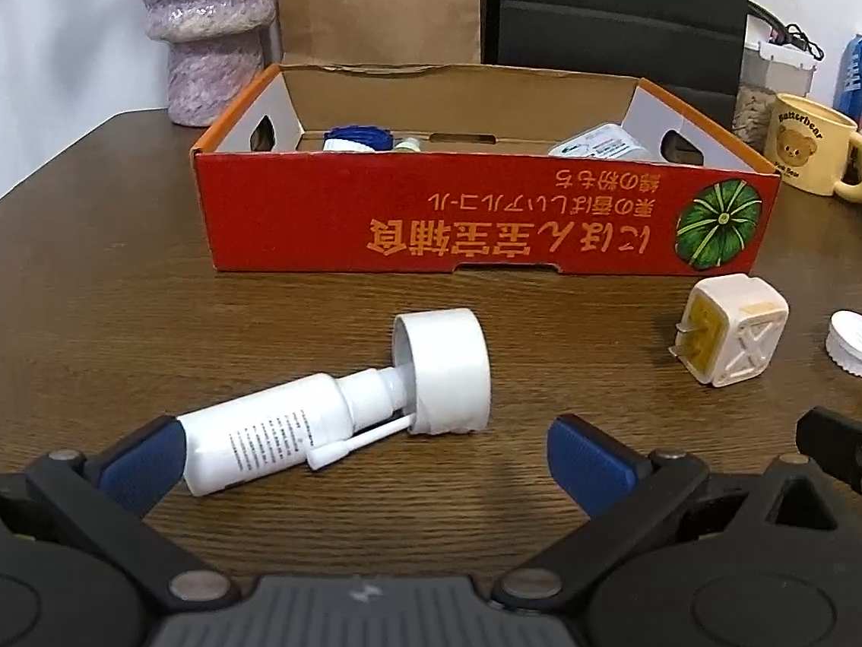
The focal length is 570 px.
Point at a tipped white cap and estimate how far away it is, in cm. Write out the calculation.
Position in the image: (442, 369)
Edges: (437, 310), (448, 433)
Apparent span = √((448 − 437)² + (433 − 310)²) = 123 px
Actual span ≈ 4.4 cm
Depth = focal length × actual span / apparent span = 570 × 4.4 / 123 = 20.4 cm
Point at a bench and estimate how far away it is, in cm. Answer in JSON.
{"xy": [28, 318], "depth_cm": 27.6}
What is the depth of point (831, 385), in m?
0.215
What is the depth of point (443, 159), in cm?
26.6
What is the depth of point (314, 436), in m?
0.185
